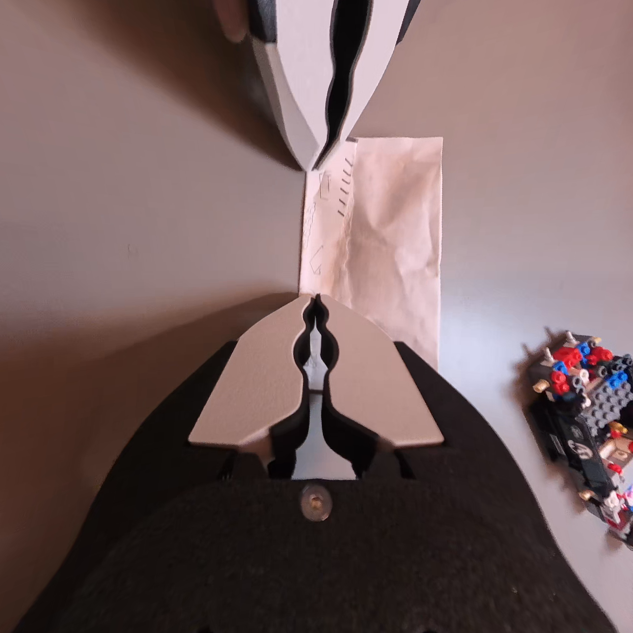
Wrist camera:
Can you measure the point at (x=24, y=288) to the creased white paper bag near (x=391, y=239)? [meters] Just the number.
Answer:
0.167
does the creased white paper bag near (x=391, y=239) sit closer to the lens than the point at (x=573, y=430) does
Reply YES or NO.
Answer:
YES
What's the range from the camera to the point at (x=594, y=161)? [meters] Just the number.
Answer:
0.196
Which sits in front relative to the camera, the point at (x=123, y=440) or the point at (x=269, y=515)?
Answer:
point at (x=269, y=515)
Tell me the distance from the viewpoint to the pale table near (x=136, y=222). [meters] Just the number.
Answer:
0.124
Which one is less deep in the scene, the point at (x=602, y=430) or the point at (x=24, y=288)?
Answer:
point at (x=24, y=288)
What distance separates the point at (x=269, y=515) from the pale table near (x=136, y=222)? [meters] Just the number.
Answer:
0.134
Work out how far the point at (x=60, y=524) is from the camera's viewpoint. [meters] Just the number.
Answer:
0.121
